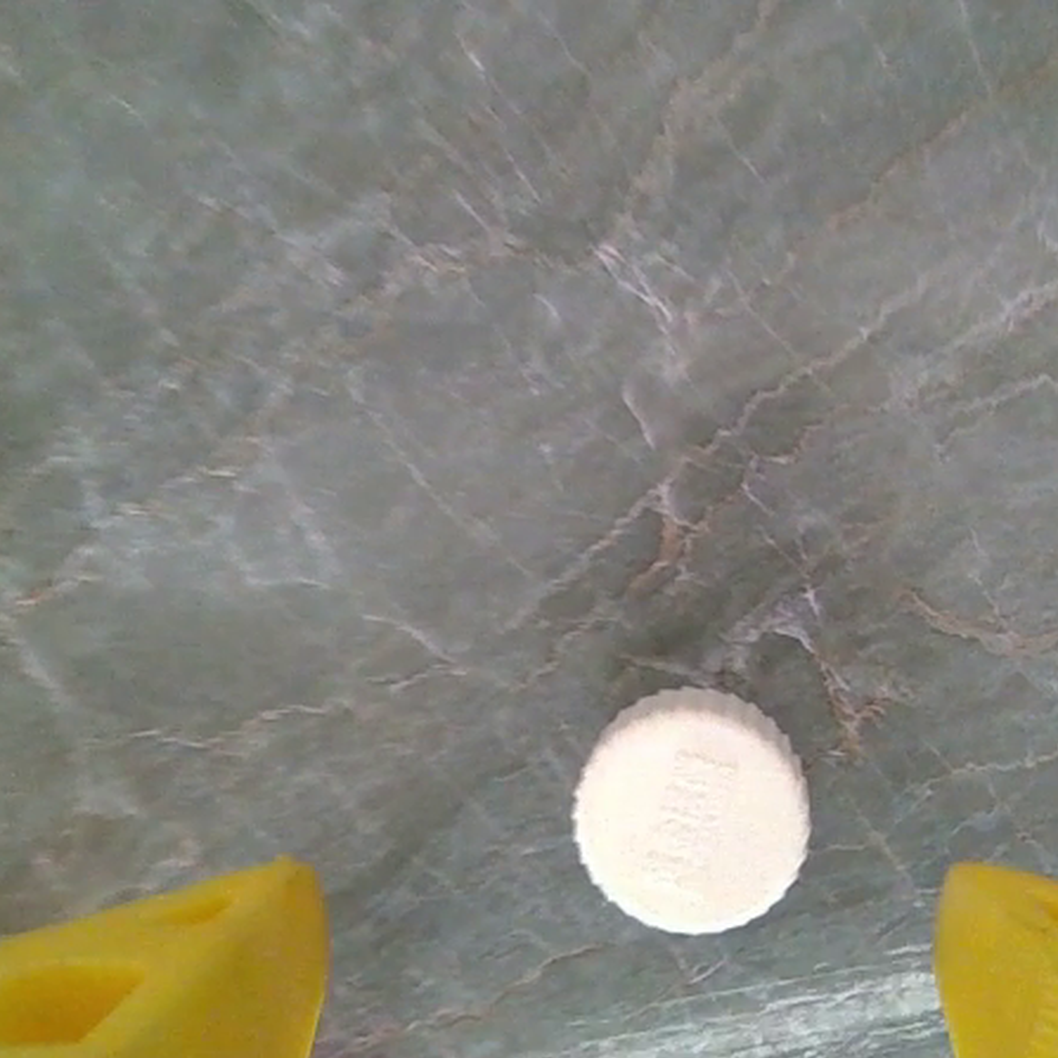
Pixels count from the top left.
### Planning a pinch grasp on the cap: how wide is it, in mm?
41 mm

